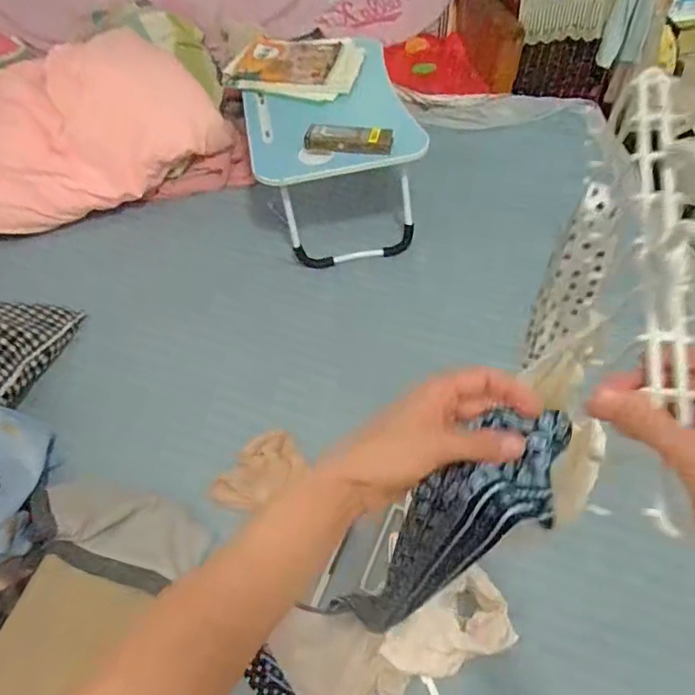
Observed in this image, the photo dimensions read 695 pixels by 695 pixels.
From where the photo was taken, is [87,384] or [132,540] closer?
[132,540]

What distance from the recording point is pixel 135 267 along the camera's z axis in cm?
154.8

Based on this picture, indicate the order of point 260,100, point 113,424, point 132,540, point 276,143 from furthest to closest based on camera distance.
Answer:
point 113,424
point 260,100
point 276,143
point 132,540

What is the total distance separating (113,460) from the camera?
4.992 ft

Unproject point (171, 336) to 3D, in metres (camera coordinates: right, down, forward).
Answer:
(-0.499, -0.031, 1.573)

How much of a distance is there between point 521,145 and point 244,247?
2.434ft

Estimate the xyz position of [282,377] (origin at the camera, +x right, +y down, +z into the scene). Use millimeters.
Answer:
(-179, 81, 1523)

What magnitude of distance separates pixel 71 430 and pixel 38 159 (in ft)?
2.307

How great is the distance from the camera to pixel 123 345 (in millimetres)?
1578

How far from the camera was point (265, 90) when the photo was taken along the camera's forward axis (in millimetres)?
1402

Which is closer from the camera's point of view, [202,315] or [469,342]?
[469,342]

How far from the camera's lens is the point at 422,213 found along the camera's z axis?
1308 mm

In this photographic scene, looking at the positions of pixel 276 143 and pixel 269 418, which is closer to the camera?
pixel 276 143

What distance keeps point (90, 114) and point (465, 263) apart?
1.029 m

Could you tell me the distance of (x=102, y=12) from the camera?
6.303 feet

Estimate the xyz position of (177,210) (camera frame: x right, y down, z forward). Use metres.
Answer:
(-0.465, -0.373, 1.515)

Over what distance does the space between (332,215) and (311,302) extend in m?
0.256

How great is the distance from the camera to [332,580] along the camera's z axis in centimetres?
88.1

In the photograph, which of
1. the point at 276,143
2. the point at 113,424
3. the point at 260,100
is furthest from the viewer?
the point at 113,424

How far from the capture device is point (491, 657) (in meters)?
0.793

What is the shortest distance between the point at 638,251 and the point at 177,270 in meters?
1.355

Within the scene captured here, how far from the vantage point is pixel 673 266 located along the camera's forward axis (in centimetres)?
34.5

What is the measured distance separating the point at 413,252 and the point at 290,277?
345 millimetres
